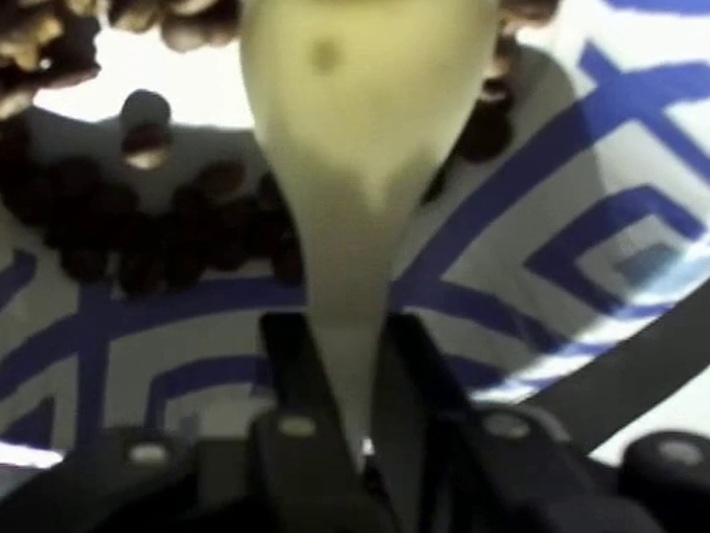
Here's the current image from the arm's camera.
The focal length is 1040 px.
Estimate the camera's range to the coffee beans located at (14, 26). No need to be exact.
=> Roughly 13 cm from the viewpoint.
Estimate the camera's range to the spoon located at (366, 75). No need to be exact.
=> Roughly 14 cm from the viewpoint.
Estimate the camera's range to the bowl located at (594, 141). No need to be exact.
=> Roughly 16 cm from the viewpoint.
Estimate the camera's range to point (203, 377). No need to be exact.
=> Roughly 18 cm from the viewpoint.
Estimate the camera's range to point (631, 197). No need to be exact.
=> Roughly 16 cm from the viewpoint.
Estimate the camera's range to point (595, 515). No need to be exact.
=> Roughly 11 cm from the viewpoint.
